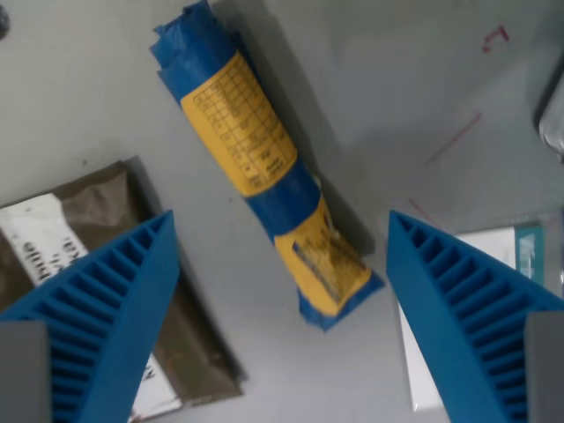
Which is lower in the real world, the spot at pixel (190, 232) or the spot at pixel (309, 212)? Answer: It's the spot at pixel (190, 232).
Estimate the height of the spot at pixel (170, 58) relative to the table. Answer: It's 3.0 centimeters up.
